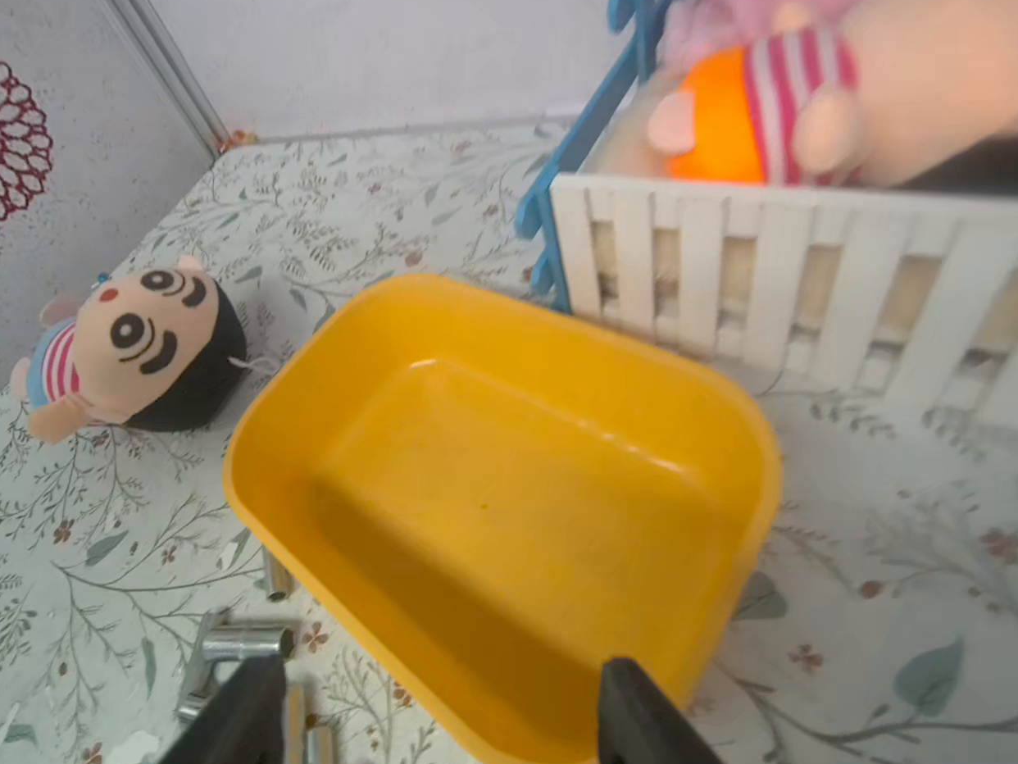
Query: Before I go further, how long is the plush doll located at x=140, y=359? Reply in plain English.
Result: It's 0.185 metres long.
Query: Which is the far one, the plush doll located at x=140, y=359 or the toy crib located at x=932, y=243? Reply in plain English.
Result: It would be the plush doll.
